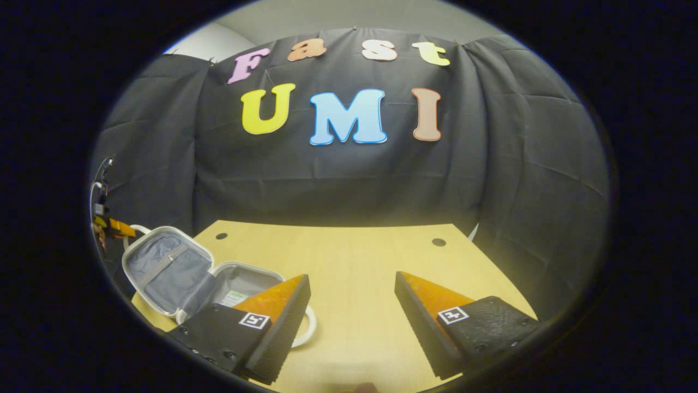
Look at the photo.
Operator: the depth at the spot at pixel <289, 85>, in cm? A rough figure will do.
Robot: around 60 centimeters
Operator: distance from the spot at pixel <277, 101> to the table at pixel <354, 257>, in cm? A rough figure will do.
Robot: around 82 centimeters
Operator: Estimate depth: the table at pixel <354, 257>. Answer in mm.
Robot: around 480 millimeters
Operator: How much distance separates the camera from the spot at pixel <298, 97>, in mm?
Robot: around 622 millimeters
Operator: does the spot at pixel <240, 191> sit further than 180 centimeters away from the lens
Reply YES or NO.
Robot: NO
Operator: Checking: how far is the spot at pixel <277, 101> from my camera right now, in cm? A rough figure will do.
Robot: around 63 centimeters
